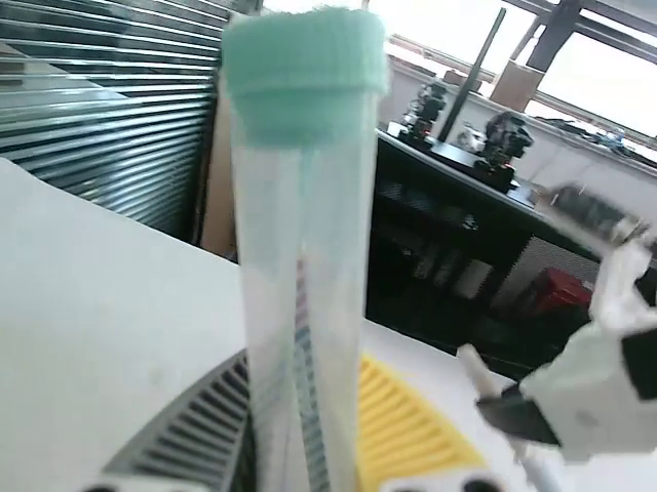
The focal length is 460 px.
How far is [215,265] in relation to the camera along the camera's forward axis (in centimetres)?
56.2

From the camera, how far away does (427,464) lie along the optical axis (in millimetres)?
122

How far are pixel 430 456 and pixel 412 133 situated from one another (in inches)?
46.25

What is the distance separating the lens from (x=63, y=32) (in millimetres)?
692

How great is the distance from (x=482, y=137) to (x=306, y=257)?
1364mm

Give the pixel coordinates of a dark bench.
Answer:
(431, 246)

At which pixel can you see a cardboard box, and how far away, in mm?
(517, 84), 1909 mm

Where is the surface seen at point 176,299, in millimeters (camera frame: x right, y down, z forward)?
(-159, 57, 483)

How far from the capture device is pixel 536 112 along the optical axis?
2018mm

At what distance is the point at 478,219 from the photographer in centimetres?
58.9

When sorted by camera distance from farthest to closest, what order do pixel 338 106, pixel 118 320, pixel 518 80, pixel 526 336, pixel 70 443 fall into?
1. pixel 518 80
2. pixel 526 336
3. pixel 118 320
4. pixel 70 443
5. pixel 338 106

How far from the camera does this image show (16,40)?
630 millimetres

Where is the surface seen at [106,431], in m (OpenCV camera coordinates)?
(-0.158, 0.132, 0.330)

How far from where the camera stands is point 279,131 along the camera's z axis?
4.00 inches

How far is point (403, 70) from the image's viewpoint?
1.947 meters

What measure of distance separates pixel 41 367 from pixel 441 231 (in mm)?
474

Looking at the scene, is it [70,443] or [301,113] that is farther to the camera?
[70,443]

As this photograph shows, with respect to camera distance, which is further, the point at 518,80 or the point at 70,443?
the point at 518,80

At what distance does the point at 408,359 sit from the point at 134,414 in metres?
0.295
